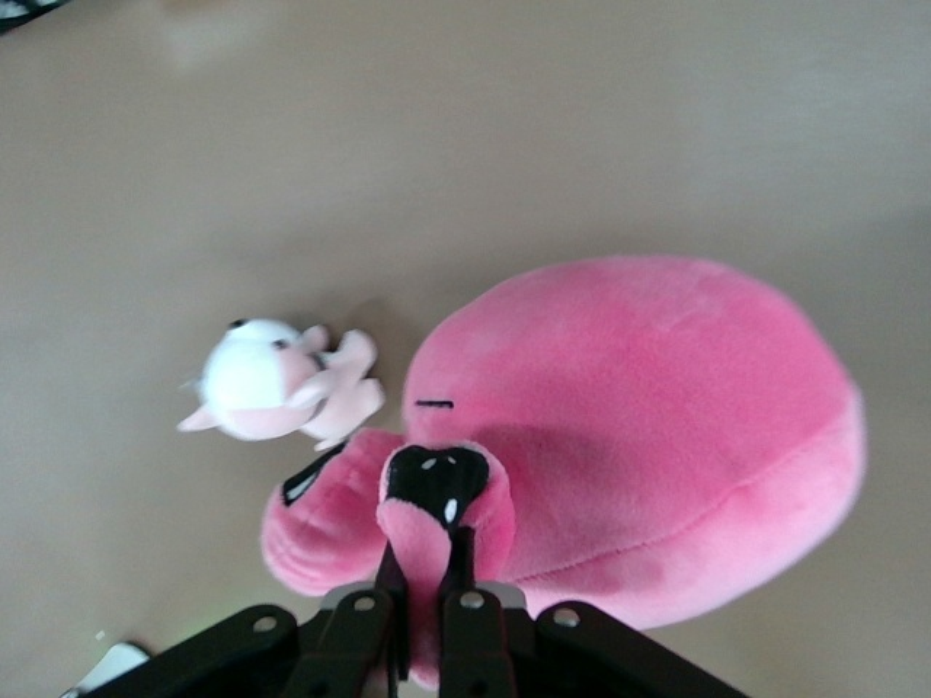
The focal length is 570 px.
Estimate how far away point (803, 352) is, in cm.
20.3
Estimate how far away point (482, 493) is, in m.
0.147
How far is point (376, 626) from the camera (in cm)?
10.9
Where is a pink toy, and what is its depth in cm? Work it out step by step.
Pixel: (637, 425)
Edge pixels: (262, 536), (850, 381)
Size in pixels = sqrt((850 - 262)^2 + (536 - 381)^2) = 608 px
Real size: about 21.0 cm
Distance = focal length * real size / size in pixels = 570 * 21.0 / 608 = 19.7 cm
